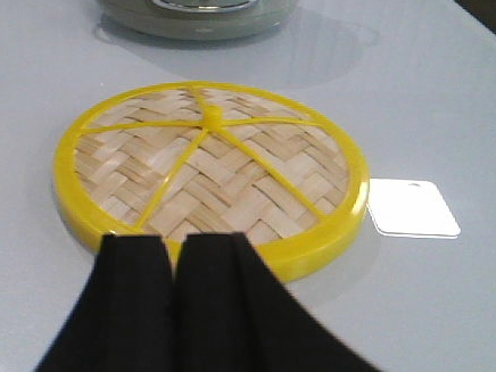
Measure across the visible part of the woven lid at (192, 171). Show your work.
Real span: about 20.9 cm
Edges: (59, 149), (365, 200)
Span in pixels = sqrt((365 - 59)^2 + (200 - 149)^2) = 310 px
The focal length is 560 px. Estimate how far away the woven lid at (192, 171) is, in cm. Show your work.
Distance = focal length * real span / span in pixels = 560 * 20.9 / 310 = 37.8 cm
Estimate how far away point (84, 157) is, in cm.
38.5
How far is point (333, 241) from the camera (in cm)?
33.0
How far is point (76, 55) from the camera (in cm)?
58.4
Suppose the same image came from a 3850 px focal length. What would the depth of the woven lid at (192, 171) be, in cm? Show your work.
Distance = focal length * real span / span in pixels = 3850 * 20.9 / 310 = 259.6 cm
